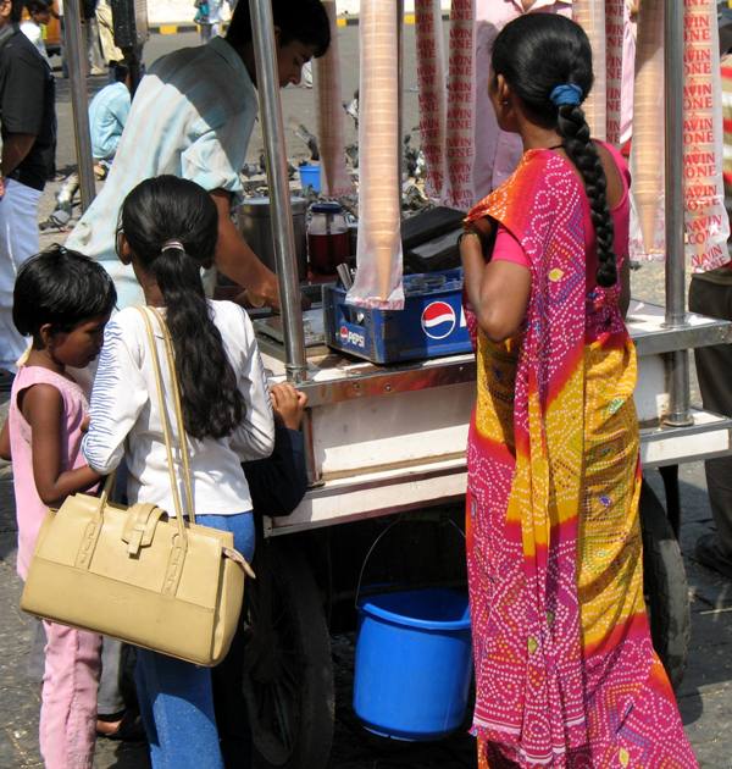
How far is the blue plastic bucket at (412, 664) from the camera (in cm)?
577.0
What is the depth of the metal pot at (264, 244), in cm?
716.0
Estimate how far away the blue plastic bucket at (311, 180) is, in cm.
1151.1
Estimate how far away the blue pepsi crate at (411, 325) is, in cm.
573.0
